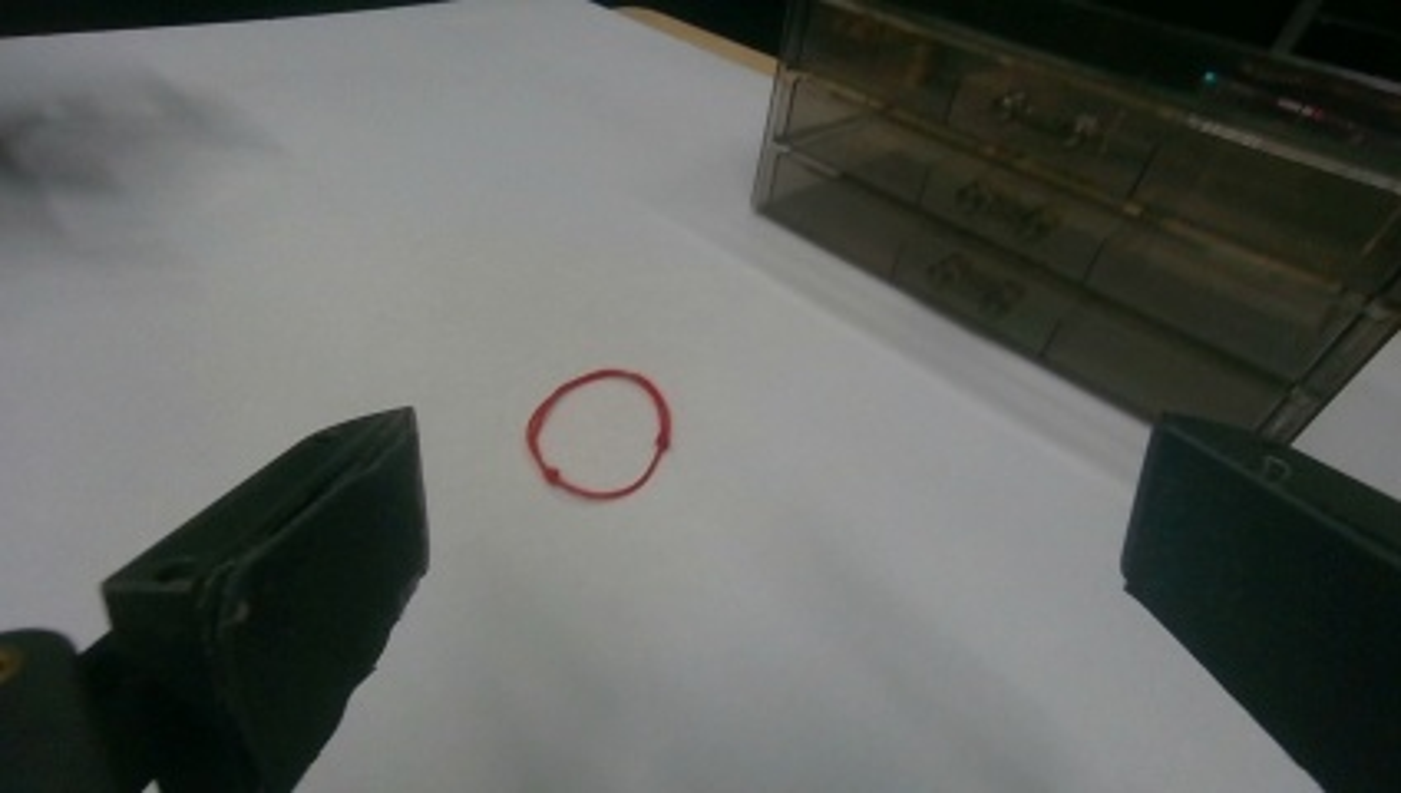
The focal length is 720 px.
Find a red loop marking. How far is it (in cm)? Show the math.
Position in the image: (636, 378)
Edge pixels: (527, 434), (669, 434)
Apparent size = 669 − 527 = 142 px
Real size ≈ 4.5 cm
Depth = focal length × real size / apparent size = 720 × 4.5 / 142 = 22.8 cm
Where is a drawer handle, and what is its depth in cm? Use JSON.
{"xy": [1078, 127], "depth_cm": 23.9}
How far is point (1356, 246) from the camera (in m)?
0.205
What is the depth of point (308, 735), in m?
0.066
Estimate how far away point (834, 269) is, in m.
0.326
